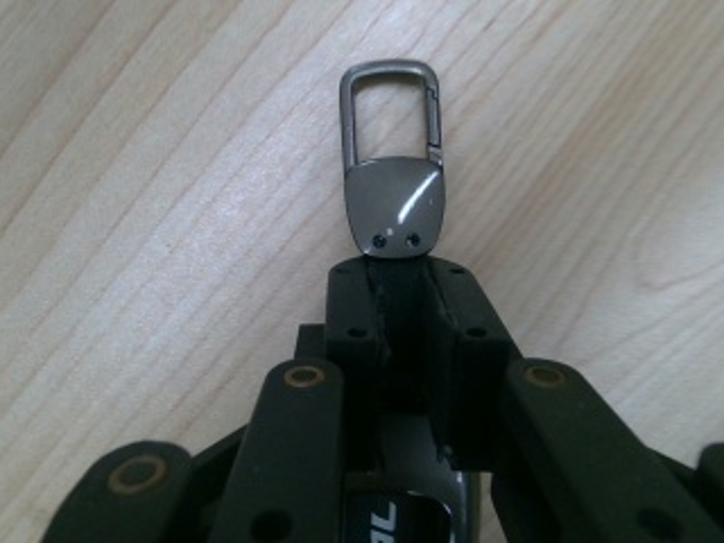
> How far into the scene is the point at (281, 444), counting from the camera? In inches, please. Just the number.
2.3
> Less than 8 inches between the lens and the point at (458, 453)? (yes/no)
Yes.
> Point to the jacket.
Not in this picture.
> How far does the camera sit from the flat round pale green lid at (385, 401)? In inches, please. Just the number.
Not found.
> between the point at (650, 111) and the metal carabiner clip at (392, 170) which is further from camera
point at (650, 111)
